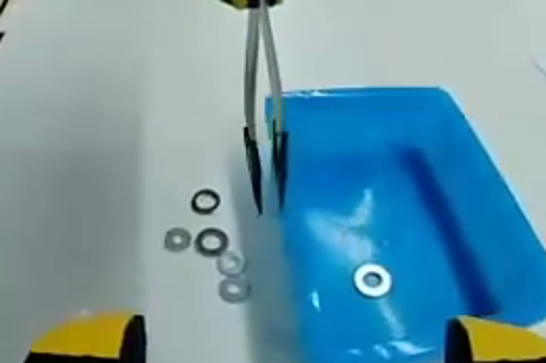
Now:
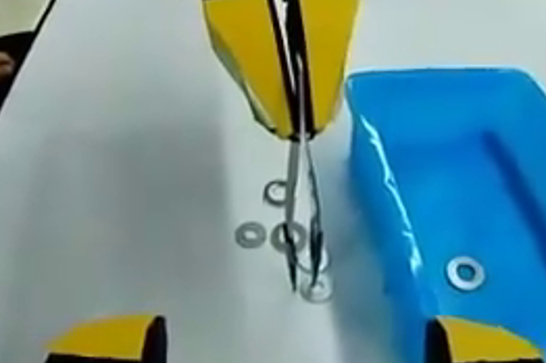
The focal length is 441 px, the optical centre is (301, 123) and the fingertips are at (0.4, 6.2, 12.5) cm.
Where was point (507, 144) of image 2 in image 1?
[426, 160]
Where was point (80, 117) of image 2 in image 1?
[34, 128]
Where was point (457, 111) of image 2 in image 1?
[378, 128]
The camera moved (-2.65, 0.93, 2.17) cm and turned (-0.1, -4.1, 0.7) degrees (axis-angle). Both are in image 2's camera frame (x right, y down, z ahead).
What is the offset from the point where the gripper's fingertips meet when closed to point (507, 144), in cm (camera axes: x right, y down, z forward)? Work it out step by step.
In image 1: (426, 160)
Lens distortion: too large to triangulate
Depth ≈ 26.9 cm
Right of the camera ≈ 13.6 cm
Down from the camera ≈ 1.4 cm
From the fingertips = (right, down, depth) − fingertips = (13.6, 1.4, 26.9) − (0.4, 6.2, 12.5) = (13.2, -4.8, 14.4) cm
Between the fingers? no
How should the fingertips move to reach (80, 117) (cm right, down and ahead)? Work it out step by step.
In image 1: (34, 128)
Lens distortion: too large to triangulate
Depth ≈ 29.6 cm
Right of the camera ≈ -16.3 cm
Down from the camera ≈ -0.4 cm
From the fingertips = (right, down, depth) − fingertips = (-16.3, -0.4, 29.6) − (0.4, 6.2, 12.5) = (-16.7, -6.6, 17.1) cm
Between the fingers? no
